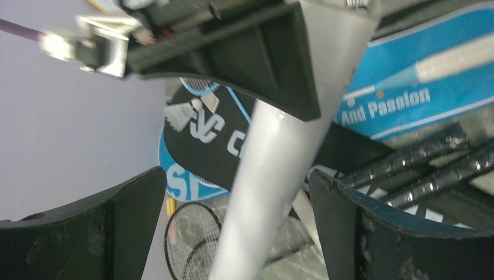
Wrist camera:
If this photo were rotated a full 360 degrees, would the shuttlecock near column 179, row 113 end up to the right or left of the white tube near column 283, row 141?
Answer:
Left.
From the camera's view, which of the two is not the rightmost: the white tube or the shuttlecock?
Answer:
The shuttlecock.
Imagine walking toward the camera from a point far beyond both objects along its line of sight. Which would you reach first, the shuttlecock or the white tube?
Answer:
The shuttlecock.
